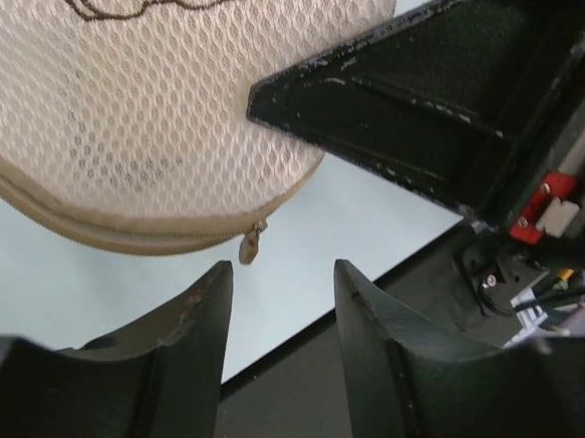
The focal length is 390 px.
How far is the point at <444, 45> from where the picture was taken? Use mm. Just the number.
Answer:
110
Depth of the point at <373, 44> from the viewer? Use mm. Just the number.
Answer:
112
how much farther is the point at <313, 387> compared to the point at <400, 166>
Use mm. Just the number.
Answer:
174
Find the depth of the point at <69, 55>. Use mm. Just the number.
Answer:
115
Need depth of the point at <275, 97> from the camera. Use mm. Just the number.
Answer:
119
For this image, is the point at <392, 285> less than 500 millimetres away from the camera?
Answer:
Yes.
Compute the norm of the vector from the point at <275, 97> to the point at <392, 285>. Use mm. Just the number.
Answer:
243
